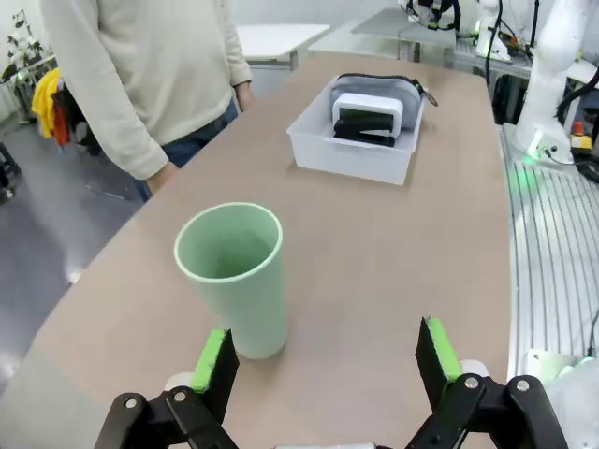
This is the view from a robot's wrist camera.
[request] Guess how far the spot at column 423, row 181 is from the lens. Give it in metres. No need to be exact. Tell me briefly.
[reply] Around 0.55 m.
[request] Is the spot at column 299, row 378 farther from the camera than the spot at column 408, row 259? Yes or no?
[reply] no
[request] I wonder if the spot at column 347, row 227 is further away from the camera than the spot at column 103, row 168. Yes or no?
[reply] no
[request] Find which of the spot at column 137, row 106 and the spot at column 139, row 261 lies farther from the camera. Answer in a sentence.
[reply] The spot at column 137, row 106, it's more distant.
